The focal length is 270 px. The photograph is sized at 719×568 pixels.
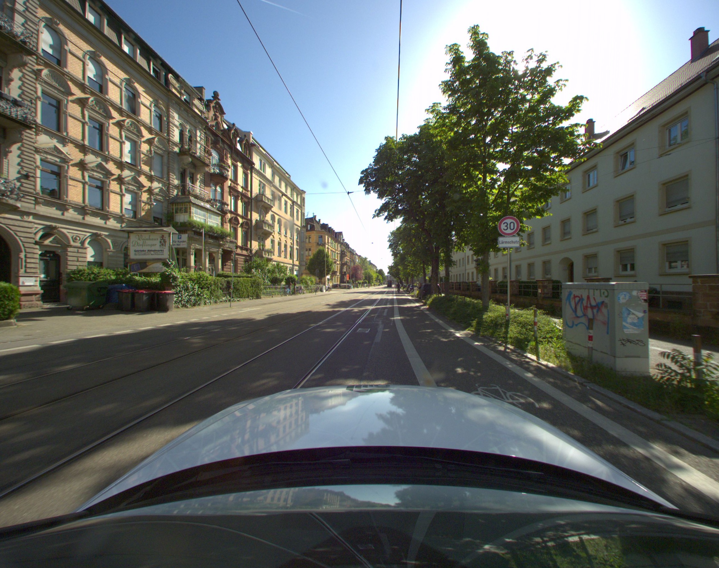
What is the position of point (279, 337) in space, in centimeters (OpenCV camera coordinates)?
(-238, 151, 751)

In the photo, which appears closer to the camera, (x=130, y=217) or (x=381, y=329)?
(x=381, y=329)

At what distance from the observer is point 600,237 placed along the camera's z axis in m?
17.7

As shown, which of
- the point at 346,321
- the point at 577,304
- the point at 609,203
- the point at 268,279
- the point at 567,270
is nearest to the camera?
the point at 577,304

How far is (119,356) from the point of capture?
221 inches

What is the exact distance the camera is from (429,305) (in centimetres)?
1780

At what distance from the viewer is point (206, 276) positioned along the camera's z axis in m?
17.9

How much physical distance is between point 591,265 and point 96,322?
27.5 metres

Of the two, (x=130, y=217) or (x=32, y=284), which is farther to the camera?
(x=130, y=217)

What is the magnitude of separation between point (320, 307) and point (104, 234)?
1484 cm

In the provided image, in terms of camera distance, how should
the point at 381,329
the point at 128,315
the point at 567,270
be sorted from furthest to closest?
the point at 567,270, the point at 128,315, the point at 381,329

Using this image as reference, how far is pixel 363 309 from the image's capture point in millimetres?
15335

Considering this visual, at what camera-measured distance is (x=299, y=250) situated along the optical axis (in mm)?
52502

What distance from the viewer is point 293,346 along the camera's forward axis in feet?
21.3

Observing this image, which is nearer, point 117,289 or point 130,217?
point 117,289

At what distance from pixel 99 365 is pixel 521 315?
9.85 metres

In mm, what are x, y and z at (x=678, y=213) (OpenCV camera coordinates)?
(14951, -3244, 12811)

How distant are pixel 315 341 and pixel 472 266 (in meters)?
44.4

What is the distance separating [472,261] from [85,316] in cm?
4650

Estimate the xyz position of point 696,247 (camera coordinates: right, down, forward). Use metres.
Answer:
(14.86, -1.54, 12.03)

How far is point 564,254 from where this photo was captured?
70.2ft

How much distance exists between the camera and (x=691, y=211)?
481 inches

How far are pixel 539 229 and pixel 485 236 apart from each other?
1957 centimetres
